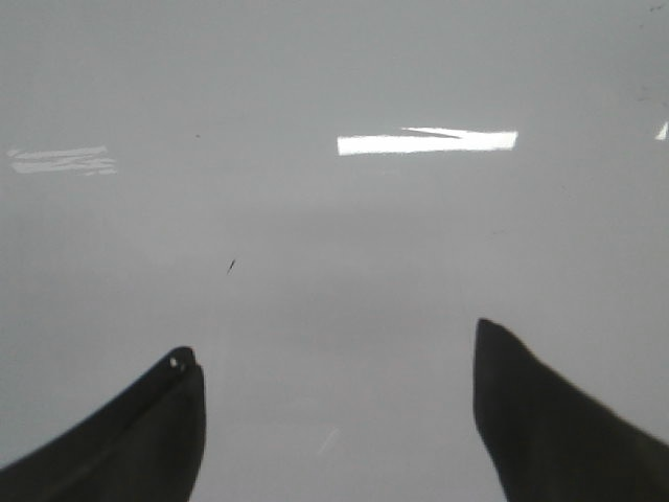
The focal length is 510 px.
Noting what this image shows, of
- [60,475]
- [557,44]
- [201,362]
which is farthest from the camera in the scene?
[201,362]

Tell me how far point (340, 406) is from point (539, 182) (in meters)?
0.22

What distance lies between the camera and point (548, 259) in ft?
1.19

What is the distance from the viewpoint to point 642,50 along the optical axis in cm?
34.9

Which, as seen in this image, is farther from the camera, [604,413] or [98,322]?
[98,322]

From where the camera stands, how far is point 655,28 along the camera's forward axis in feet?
1.14

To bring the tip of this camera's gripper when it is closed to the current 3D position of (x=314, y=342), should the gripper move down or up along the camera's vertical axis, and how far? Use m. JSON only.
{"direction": "down", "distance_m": 0.045}

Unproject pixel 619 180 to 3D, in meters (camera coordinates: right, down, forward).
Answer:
(0.197, -0.040, 0.355)

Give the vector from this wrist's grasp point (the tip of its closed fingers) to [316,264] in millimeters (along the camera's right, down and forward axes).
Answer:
(-14, -13, 263)

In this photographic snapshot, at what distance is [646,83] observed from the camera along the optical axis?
350mm

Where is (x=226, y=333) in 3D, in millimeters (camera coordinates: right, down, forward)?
(-80, 71, 391)

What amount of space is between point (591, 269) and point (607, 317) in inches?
1.40

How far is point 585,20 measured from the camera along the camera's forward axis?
0.35m

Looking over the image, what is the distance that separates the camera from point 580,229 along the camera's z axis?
1.180 feet

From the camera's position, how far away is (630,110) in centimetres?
35.2

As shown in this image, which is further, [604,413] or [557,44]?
[557,44]

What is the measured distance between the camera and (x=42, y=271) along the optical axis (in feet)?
1.33

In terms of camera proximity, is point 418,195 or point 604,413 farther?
point 418,195

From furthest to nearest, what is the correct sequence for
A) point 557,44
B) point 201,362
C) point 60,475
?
point 201,362 > point 557,44 > point 60,475

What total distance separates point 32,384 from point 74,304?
77 mm

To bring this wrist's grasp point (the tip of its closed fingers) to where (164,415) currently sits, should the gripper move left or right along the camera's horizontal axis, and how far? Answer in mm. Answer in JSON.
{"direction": "left", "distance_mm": 33}

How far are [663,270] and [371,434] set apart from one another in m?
0.23

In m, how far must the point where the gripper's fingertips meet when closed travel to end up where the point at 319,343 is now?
0.27

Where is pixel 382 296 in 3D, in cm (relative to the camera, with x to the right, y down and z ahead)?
(3.7, 4.2, 37.6)

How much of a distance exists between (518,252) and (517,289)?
2.6cm

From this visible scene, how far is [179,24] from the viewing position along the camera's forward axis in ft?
1.23

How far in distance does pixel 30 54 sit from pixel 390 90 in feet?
0.89
